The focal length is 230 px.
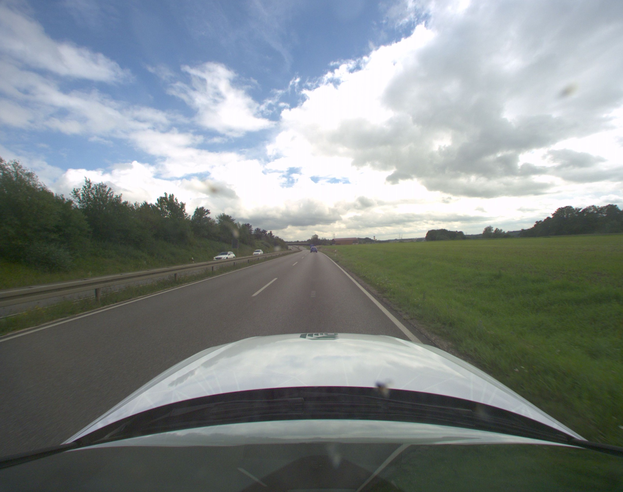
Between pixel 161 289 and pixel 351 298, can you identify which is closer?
pixel 351 298

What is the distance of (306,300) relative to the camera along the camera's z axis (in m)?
6.68

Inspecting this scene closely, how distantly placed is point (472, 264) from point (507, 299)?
6845 mm

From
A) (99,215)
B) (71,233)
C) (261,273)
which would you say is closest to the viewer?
(261,273)

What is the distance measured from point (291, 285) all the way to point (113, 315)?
209 inches

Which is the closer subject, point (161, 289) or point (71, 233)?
point (161, 289)

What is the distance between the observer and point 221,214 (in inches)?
2654

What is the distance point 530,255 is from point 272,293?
1753 cm

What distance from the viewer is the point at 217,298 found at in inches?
279

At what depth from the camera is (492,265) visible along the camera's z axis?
11574 millimetres

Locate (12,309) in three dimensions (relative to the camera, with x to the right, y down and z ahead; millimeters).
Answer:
(-7405, 1571, 5692)

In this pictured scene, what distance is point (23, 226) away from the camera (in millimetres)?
16939

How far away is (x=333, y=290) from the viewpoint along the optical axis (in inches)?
312

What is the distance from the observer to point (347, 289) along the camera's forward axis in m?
8.05

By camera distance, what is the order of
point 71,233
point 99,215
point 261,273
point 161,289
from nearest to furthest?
point 161,289, point 261,273, point 71,233, point 99,215

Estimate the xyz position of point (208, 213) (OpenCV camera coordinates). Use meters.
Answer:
(-25.49, -7.37, 55.46)

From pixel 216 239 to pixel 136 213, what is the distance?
25.1m

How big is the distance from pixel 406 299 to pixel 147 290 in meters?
9.12

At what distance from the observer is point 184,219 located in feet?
137

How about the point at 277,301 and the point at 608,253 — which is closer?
the point at 277,301

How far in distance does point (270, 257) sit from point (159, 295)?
24.1 metres

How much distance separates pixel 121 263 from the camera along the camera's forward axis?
81.9 feet

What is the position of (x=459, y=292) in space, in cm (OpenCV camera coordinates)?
(472, 157, 767)
